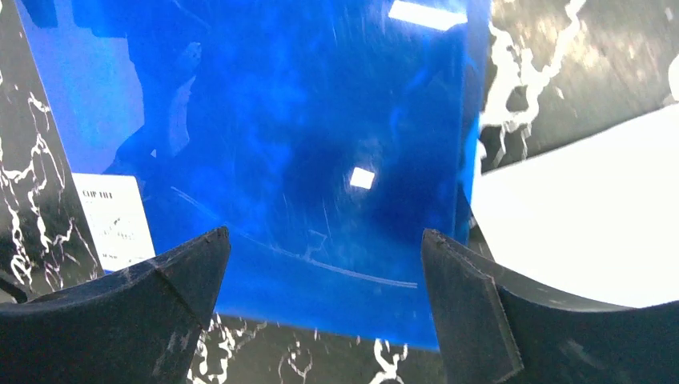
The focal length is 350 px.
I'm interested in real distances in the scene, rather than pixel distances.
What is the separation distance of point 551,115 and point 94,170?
272 millimetres

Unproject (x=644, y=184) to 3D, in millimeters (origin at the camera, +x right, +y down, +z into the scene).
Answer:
(119, -4, 134)

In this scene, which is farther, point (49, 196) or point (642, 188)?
point (49, 196)

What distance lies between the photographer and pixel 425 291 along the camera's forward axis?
186 mm

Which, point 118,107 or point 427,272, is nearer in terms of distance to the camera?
point 427,272

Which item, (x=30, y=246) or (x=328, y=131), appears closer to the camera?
(x=328, y=131)

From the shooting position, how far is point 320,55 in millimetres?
160

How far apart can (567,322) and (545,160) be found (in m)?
0.106

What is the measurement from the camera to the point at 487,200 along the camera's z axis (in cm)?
15.8

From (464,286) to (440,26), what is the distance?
103mm

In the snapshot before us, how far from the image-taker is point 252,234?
0.214 meters

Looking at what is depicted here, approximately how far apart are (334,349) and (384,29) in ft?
0.622

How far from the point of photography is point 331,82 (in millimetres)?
163

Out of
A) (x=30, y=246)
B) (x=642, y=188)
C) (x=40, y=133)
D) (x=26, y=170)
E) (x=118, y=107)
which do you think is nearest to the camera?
(x=642, y=188)

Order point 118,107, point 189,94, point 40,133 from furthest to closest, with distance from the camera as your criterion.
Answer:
point 40,133 > point 118,107 > point 189,94

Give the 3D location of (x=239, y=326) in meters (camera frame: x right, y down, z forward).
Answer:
(-0.073, 0.094, 0.250)

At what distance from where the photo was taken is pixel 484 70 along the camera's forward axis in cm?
14.0

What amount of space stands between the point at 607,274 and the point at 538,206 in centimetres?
4.3

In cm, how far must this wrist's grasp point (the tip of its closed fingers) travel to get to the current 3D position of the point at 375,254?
5.0

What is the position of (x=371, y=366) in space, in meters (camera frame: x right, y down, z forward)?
(0.020, 0.108, 0.220)

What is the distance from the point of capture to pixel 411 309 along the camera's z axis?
19.3 centimetres

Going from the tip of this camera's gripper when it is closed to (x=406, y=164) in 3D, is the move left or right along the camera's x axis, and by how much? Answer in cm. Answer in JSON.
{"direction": "right", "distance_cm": 3.9}

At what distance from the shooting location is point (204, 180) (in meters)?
0.211

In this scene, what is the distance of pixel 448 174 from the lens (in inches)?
6.29

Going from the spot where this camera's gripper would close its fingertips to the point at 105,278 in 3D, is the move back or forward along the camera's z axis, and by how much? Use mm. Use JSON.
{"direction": "back", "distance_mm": 60}

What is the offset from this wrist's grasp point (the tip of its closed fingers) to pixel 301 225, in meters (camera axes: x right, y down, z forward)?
(-0.014, -0.001, 0.049)

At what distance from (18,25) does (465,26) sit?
269mm
